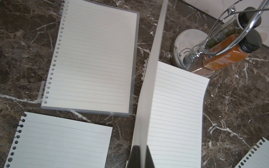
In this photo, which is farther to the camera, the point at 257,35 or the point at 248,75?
the point at 248,75

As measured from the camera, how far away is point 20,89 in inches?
9.62

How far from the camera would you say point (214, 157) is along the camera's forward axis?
279 mm

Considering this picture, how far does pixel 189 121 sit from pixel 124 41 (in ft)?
0.841

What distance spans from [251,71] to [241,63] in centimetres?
4.2

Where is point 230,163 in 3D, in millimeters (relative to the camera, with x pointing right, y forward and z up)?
(251, 282, -194)

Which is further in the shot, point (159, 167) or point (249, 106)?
point (249, 106)

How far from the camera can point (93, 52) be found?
28.3cm

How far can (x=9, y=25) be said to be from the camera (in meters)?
0.268

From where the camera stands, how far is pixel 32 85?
24.9 cm

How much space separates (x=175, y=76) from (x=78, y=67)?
24.1 cm

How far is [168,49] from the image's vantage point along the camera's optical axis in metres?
0.324

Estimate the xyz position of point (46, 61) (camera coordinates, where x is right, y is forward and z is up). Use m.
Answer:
(-0.193, 0.264, 0.046)

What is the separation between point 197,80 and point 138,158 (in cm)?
29.9

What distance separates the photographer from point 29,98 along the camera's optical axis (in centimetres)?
24.4

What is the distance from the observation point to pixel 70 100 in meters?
0.248
